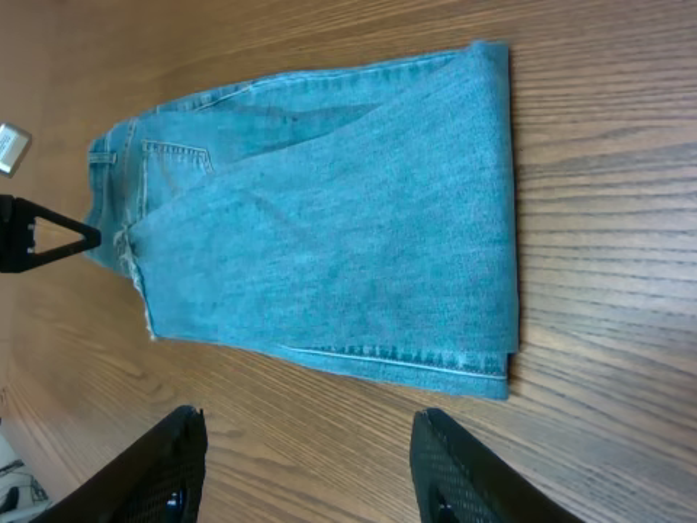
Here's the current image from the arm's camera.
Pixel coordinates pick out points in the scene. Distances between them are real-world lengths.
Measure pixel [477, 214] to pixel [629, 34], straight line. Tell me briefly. About 12.9 cm, straight-line.
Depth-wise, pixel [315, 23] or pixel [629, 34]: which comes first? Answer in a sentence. Pixel [629, 34] is the nearer one.
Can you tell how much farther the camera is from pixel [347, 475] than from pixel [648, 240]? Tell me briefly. 10.0 cm.
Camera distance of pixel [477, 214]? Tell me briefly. Around 30.5 cm.
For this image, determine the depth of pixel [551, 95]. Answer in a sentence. It's about 30.1 cm away.
